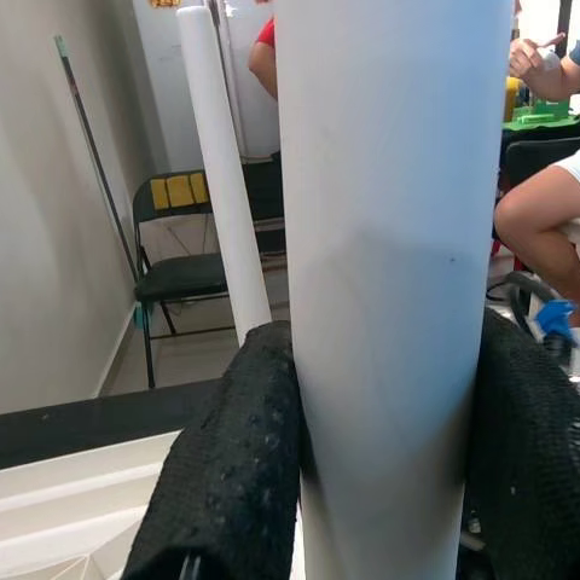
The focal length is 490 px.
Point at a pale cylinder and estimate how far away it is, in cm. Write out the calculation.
Location: (248, 296)
Edge pixels: (207, 176), (240, 169)
Apparent span = sqrt((240 - 207)**2 + (176 - 169)**2) = 34 px
Real span ~ 2.8 cm
Depth = focal length * real span / apparent span = 490 * 2.8 / 34 = 40.4 cm
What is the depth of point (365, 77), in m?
0.059
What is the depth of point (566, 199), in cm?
116.0
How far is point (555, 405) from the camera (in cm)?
6.2
